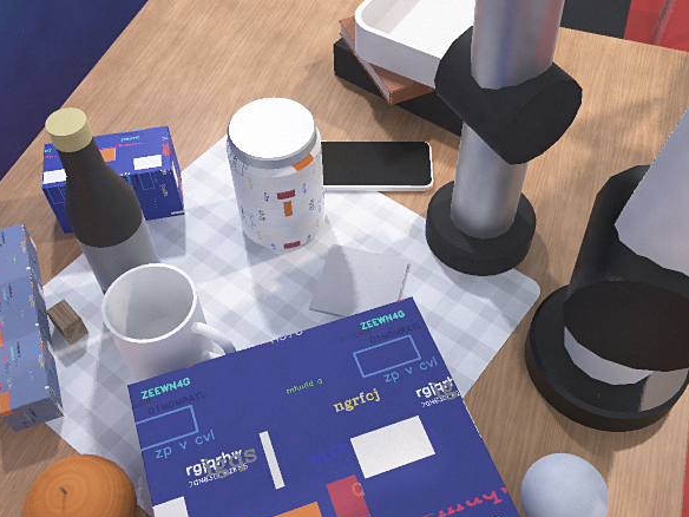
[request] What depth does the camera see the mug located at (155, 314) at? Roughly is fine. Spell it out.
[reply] Seven hundred twenty-six millimetres
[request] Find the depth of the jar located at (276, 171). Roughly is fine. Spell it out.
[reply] Six hundred ninety-one millimetres
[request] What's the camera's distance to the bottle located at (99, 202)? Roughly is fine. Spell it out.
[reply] Six hundred fourteen millimetres
